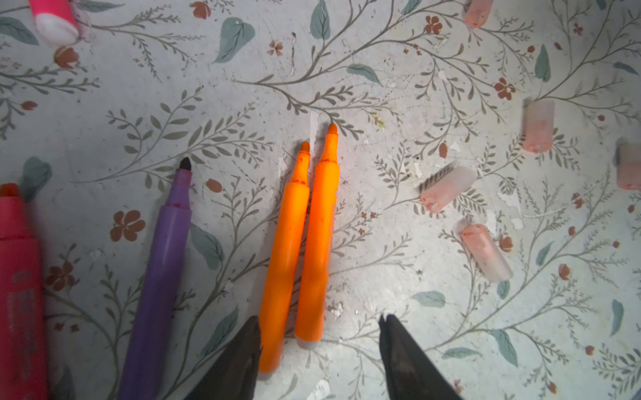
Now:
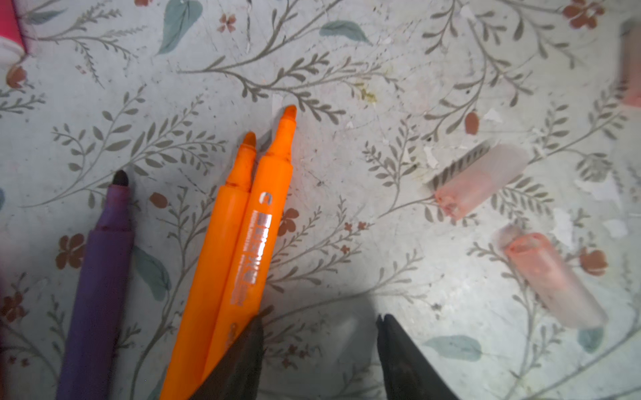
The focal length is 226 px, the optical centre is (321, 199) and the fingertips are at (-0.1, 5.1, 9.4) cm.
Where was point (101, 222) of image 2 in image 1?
[172, 200]
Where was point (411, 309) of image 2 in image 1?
[404, 274]
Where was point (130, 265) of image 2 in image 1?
[187, 239]
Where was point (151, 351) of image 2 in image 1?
[205, 311]
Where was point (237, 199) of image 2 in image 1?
[303, 192]
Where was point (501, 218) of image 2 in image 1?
[458, 214]
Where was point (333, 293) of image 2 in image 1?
[352, 263]
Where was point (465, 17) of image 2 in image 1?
[441, 78]
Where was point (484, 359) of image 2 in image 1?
[446, 306]
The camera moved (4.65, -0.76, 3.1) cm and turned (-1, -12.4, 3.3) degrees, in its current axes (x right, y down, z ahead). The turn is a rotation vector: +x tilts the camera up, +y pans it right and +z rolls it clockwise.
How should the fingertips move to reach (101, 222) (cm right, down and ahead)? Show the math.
Match in image 1: (172, 200)
Lens distortion: small
Without the rotation = (172, 200) rotated by (1, 12.4, -3.3) degrees = (234, 202)
Shift in x = 234 - 101 = 133 px
Pixels from centre = 234 - 321 = -87 px
Depth = (focal length · move right - pixels from centre · move ahead) / shift = (226 · 4.65 - (-87) · 3.1) / 133 = (1050.9 - (-269.7)) / 133 = 1320.6 / 133 = 9.9 cm
Right of the camera = (x - centre x) · depth / focal length = (101 - 321) · 9.9 / 226 = -9.6 cm
Down from the camera = (y - centre y) · depth / focal length = (222 - 199) · 9.9 / 226 = 1.0 cm
Offset = (right, down, depth) - fingertips = (-9.6, 1.0, 9.9) - (-0.1, 5.1, 9.4) = (-9.5, -4.1, 0.5) cm
Between the fingers? no
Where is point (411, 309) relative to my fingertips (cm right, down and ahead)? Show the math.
Match in image 1: (404, 274)
Lens distortion: small
Without the rotation = (404, 274) rotated by (1, 12.4, -3.3) degrees = (469, 271)
Shift in x = 469 - 411 = 58 px
Pixels from centre = 469 - 321 = 148 px
Depth = (focal length · move right - pixels from centre · move ahead) / shift = (226 · 4.65 - 148 · 3.1) / 58 = (1050.9 - 458.8) / 58 = 592.1 / 58 = 10.2 cm
Right of the camera ≈ 4.1 cm
Down from the camera ≈ 4.6 cm
Offset = (right, down, depth) - fingertips = (4.1, 4.6, 10.2) - (-0.1, 5.1, 9.4) = (4.2, -0.5, 0.8) cm
Between the fingers? maybe
